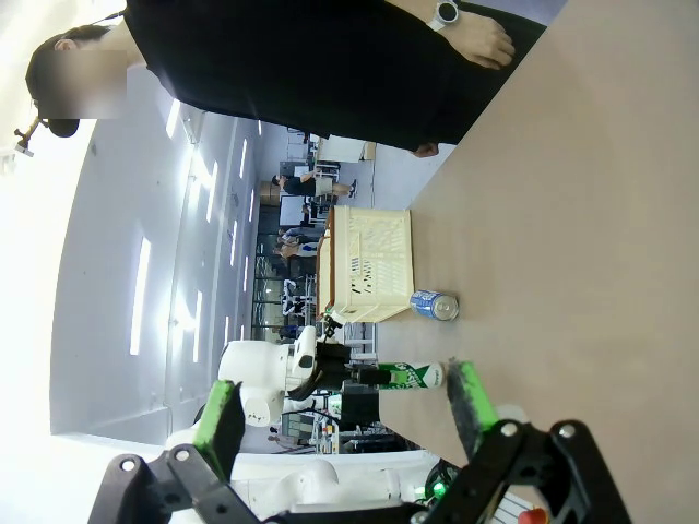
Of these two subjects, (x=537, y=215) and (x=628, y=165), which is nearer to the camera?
(x=628, y=165)

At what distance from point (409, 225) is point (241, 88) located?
48.2 centimetres

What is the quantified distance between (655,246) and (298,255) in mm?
4516

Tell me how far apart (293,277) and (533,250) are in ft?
14.158

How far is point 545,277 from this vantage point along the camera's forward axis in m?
0.414

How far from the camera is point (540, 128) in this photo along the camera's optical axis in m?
0.418

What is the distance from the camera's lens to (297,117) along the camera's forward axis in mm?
656

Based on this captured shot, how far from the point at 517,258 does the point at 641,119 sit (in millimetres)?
255

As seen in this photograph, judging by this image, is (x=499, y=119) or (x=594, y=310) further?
(x=499, y=119)

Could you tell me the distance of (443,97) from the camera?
60.8cm

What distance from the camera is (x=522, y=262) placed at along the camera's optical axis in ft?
1.527

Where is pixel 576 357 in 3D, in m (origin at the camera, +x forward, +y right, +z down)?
(0.348, 0.233, 0.084)

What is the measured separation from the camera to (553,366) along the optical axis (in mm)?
386

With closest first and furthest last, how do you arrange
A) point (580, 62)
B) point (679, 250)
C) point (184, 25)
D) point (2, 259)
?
point (679, 250)
point (580, 62)
point (184, 25)
point (2, 259)

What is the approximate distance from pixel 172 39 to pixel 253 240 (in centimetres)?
417.7

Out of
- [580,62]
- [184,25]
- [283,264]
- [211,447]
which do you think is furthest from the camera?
[283,264]

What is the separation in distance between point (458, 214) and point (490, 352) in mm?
261

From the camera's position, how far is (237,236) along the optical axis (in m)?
4.583

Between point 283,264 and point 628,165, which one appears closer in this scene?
point 628,165

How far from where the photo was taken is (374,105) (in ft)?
2.036

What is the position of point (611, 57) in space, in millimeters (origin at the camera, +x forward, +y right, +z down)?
(276, 254, -207)

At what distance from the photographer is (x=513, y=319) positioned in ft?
1.577

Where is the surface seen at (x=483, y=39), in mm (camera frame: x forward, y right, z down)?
(520, 216, -366)
